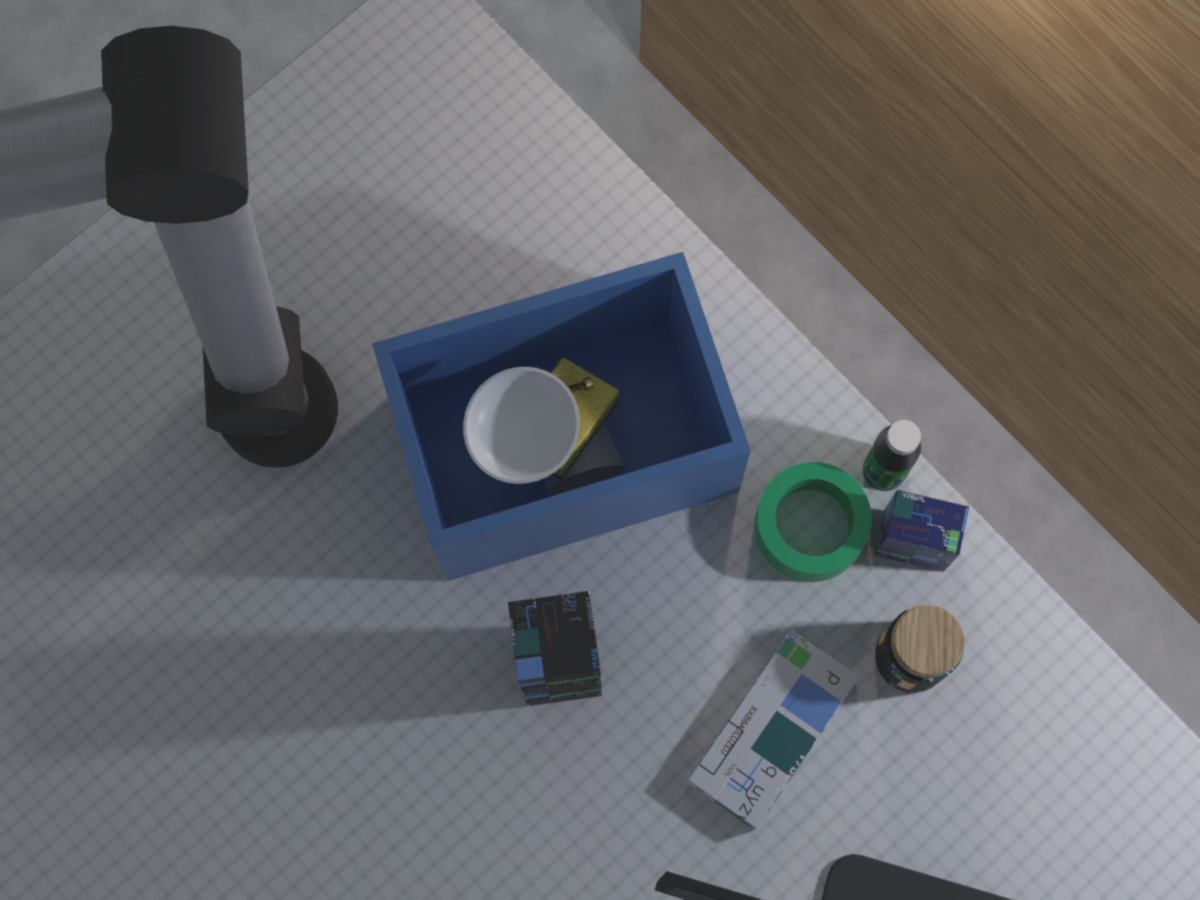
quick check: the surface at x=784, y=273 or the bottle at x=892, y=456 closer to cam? The bottle at x=892, y=456
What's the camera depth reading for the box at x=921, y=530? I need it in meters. Roughly 1.78 m
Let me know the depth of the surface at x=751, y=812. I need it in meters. Roughly 1.78 m
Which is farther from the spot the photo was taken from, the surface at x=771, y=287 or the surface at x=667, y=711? The surface at x=771, y=287
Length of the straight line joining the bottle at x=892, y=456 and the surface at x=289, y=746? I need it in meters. Roughly 0.64 m
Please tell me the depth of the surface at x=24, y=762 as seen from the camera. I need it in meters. Roughly 1.83 m
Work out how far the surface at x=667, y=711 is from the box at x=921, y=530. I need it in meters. Roughly 0.30 m
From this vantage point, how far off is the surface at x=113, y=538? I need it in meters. Roughly 1.88 m
